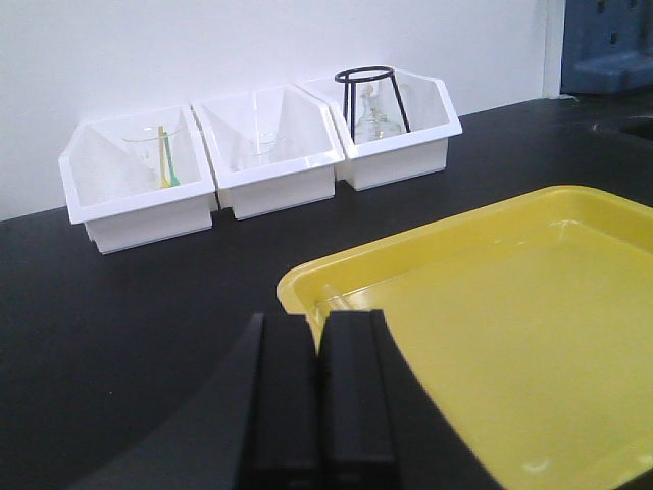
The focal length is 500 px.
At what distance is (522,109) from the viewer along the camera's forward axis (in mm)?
881

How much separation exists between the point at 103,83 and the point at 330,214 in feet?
1.25

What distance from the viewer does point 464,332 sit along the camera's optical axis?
0.38 metres

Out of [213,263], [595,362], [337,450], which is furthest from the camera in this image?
[213,263]

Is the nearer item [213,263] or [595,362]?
[595,362]

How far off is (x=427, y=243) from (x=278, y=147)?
15.07 inches

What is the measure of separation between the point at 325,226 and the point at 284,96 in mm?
283

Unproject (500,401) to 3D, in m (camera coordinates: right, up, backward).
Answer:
(0.116, -0.112, -0.318)

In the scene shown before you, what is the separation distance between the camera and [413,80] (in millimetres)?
708

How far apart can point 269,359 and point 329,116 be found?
21.51 inches

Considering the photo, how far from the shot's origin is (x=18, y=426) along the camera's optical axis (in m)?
0.36

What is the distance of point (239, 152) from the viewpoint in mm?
784

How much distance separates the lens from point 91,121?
72.1cm

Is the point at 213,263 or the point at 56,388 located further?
the point at 213,263

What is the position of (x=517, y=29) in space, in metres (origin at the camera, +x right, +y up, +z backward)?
(0.347, 0.333, -0.870)

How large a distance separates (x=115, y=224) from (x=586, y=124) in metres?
0.68

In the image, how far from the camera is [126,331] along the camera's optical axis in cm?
44.4

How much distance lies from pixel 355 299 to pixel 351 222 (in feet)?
0.51

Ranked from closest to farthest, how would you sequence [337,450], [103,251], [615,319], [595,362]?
[337,450], [595,362], [615,319], [103,251]

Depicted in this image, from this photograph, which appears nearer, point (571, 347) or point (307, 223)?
point (571, 347)

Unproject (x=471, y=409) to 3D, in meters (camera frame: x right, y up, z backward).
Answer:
(0.097, -0.116, -0.315)

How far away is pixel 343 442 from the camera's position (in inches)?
2.94

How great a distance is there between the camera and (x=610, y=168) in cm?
61.2
